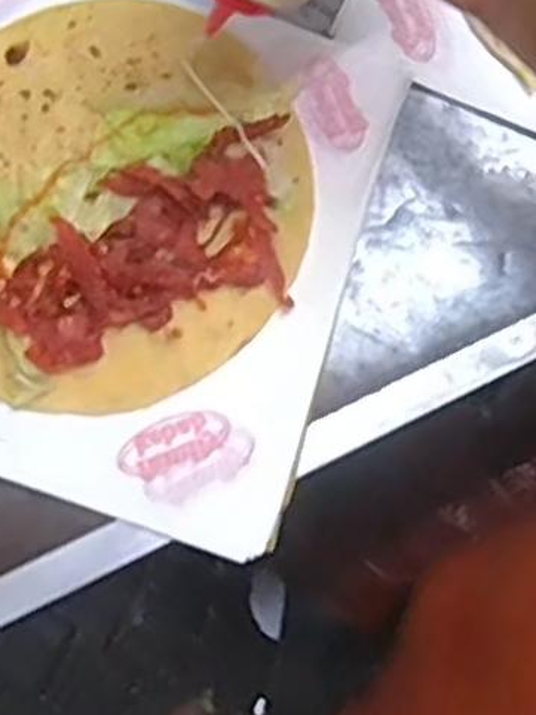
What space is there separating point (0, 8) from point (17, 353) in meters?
0.188

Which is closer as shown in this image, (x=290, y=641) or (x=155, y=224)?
(x=155, y=224)

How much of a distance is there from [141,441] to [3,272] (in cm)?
10.4

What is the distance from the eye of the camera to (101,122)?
48.6 cm

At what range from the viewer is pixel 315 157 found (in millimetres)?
489

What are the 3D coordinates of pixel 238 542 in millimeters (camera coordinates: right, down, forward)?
(-13, 81, 459)

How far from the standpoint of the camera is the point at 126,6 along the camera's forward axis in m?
0.495

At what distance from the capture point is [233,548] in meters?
0.459

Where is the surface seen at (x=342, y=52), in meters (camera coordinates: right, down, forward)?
(0.039, -0.159, 0.496)

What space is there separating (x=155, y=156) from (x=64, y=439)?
142mm

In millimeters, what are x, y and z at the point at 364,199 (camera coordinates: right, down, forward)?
(49, -80, 491)

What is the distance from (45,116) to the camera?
488 millimetres

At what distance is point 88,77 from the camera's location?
1.612ft

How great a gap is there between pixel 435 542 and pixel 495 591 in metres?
0.570

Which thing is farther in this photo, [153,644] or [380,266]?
[153,644]

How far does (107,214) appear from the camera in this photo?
47.8cm

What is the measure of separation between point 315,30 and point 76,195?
15.4 cm

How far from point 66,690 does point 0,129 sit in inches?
46.77

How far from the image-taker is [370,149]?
49.1 cm

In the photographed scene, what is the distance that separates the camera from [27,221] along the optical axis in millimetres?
473
